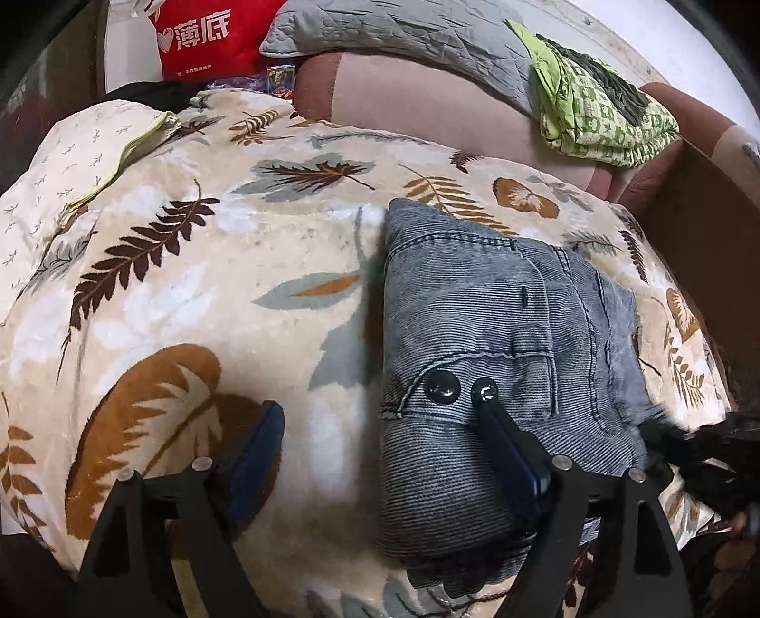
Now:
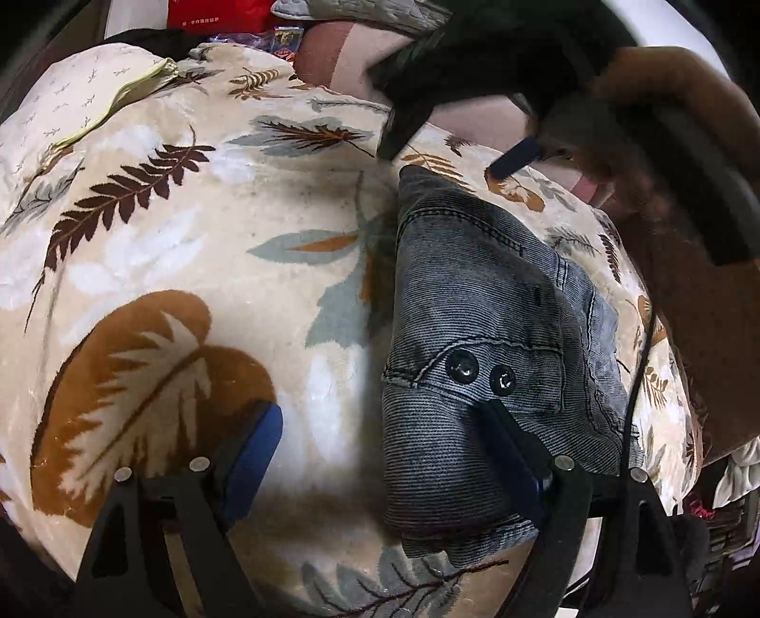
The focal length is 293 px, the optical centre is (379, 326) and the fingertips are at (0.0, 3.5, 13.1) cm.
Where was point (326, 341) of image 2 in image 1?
[329, 383]
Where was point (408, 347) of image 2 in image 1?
[390, 380]
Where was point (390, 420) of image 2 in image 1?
[382, 455]
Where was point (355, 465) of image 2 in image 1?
[356, 500]
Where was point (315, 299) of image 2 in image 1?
[318, 343]
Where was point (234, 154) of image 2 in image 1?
[237, 204]
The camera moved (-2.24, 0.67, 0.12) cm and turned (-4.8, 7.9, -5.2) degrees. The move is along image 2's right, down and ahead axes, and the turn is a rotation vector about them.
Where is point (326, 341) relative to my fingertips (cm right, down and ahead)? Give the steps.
Same point in image 1: (329, 383)
Lens distortion: small
Corrected for the turn = (329, 383) rotated by (4.8, -7.9, 5.2) degrees = (283, 353)
Shift in x = 283 - 326 = -43 px
Pixels from centre = 283 - 379 = -96 px
Depth = (focal length · move right - pixels from centre · move ahead) / shift = (293 · (-2.24) - (-96) · 0.12) / (-43) = (-656.32 - (-11.52)) / (-43) = -644.8 / (-43) = 15.0 cm
Right of the camera = (x - centre x) · depth / focal length = (326 - 379) · 15.0 / 293 = -2.7 cm
Down from the camera = (y - centre y) · depth / focal length = (341 - 326) · 15.0 / 293 = 0.8 cm
From the fingertips = (right, down, depth) - fingertips = (-2.7, 0.8, 15.0) - (0.0, 3.5, 13.1) = (-2.7, -2.7, 1.9) cm
Would the fingertips close on that exact spot? no
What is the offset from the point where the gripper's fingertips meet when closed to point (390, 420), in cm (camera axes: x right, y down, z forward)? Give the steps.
Same point in image 1: (382, 455)
Lens distortion: small
Corrected for the turn = (382, 455) rotated by (4.8, -7.9, 5.2) degrees = (332, 426)
Shift in x = 332 - 390 = -58 px
Pixels from centre = 332 - 379 = -47 px
Depth = (focal length · move right - pixels from centre · move ahead) / shift = (293 · (-2.24) - (-47) · 0.12) / (-58) = (-656.32 - (-5.64)) / (-58) = -650.68 / (-58) = 11.2 cm
Right of the camera = (x - centre x) · depth / focal length = (390 - 379) · 11.2 / 293 = 0.4 cm
Down from the camera = (y - centre y) · depth / focal length = (420 - 326) · 11.2 / 293 = 3.6 cm
From the fingertips = (right, down, depth) - fingertips = (0.4, 3.6, 11.2) - (0.0, 3.5, 13.1) = (0.4, 0.1, -1.9) cm
Would the fingertips close on that exact spot? yes
